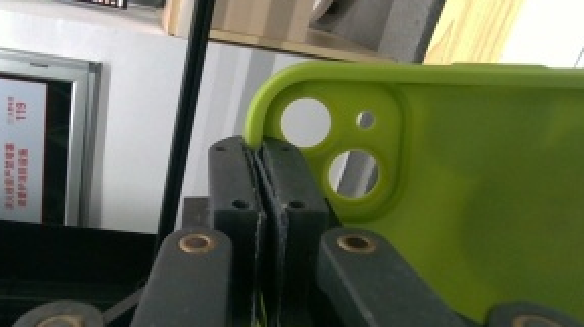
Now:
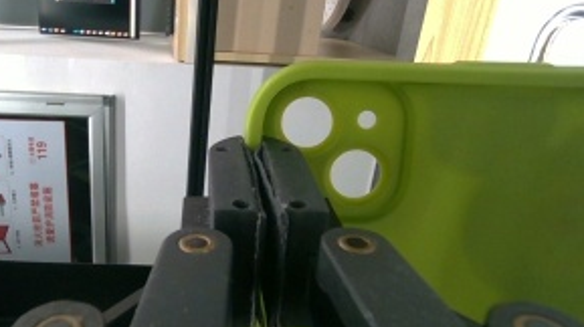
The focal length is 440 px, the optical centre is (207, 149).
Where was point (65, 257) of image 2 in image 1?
[36, 220]
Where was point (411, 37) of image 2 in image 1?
[395, 33]
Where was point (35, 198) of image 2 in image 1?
[10, 160]
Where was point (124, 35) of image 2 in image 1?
[111, 3]
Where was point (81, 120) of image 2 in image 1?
[64, 84]
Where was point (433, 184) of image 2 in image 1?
moved
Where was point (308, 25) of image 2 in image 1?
[298, 13]
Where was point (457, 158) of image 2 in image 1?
moved
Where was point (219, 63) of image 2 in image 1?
[210, 42]
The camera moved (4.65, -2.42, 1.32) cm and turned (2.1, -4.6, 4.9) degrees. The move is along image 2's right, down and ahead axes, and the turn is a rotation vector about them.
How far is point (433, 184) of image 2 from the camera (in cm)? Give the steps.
In image 1: it moved, so can't triangulate
Estimated depth ≈ 9.4 cm
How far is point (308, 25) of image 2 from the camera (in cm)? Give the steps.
In image 1: (298, 13)
Lens distortion: small
Without the rotation = (298, 13) rotated by (-2.1, 4.6, -4.9) degrees = (323, 19)
Disparity in x = 323 − 308 = 15 px
Pixels from centre = 323 − 207 = 116 px
Depth = (focal length × move right − pixels from centre × move ahead) / disparity = (440 × 4.65 − 116 × 1.32) / 15 = (2046 − 153.12) / 15 = 1892.88 / 15 = 126.2 cm
